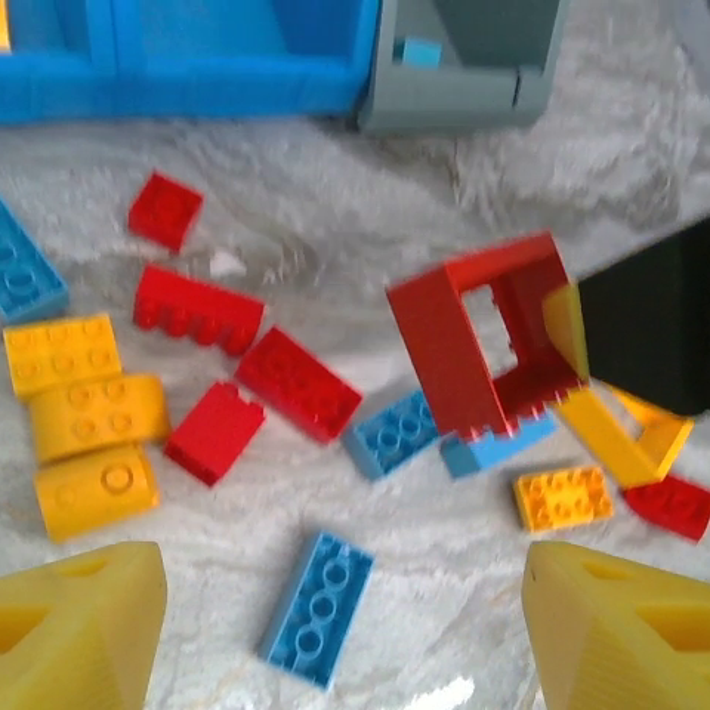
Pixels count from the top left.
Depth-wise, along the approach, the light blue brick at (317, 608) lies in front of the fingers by 5.0 in.
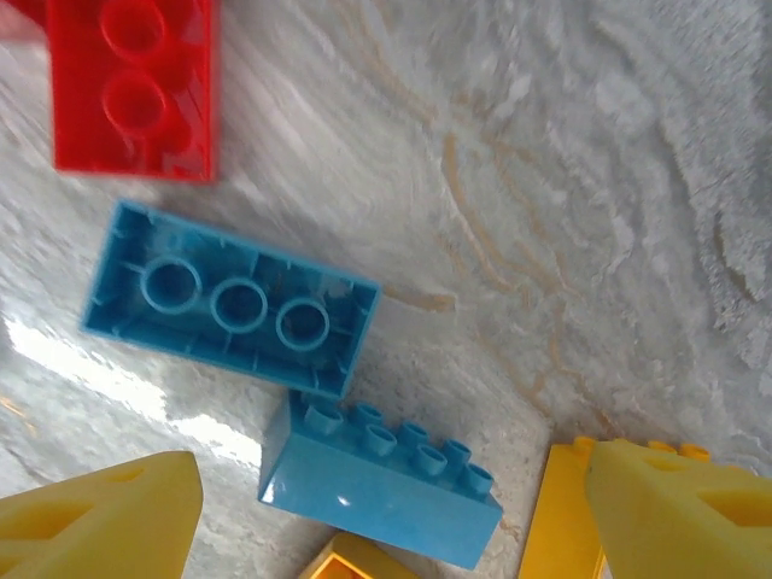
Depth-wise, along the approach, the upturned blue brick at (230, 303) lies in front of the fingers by 1.4 in.
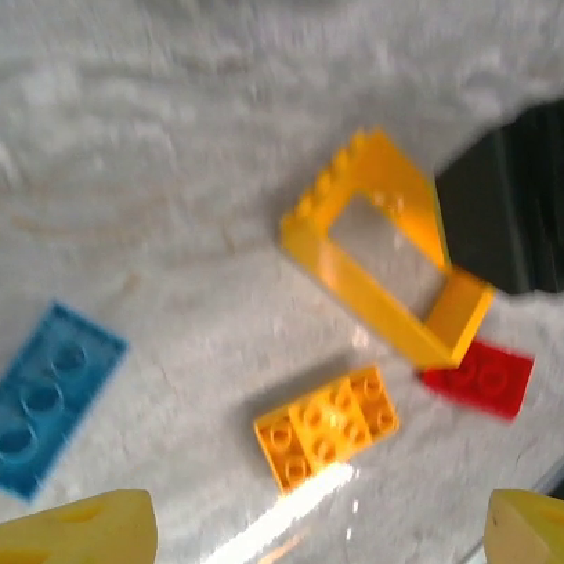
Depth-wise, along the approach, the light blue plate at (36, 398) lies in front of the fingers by 3.4 in.
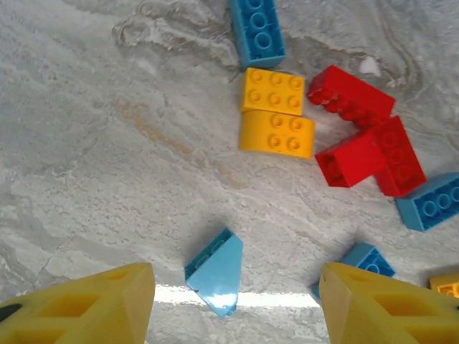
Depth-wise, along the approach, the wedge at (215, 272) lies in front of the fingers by 3.1 in.
